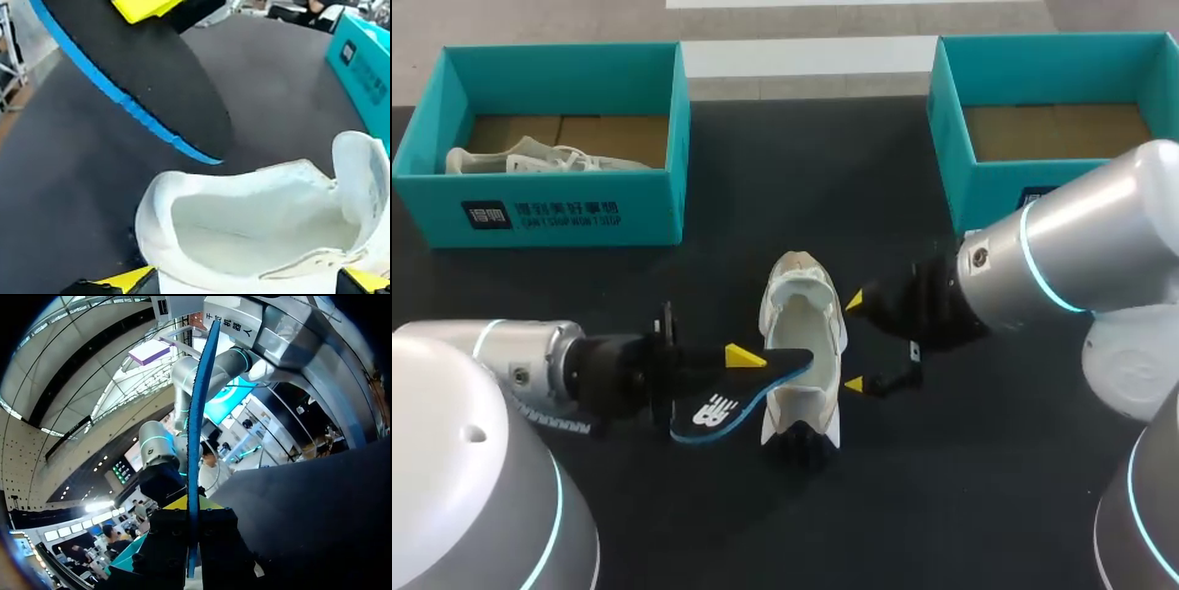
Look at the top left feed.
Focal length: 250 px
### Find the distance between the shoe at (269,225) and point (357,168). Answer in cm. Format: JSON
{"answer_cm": 9.8}

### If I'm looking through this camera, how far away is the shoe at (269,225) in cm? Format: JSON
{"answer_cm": 20.5}

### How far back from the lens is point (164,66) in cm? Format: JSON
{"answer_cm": 11.6}

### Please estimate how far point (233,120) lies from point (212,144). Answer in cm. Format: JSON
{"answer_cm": 25.5}

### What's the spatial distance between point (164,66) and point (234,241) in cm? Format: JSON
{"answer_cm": 16.1}

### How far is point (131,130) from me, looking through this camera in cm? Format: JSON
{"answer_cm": 34.4}

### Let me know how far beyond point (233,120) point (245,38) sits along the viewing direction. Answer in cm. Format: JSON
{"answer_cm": 22.0}

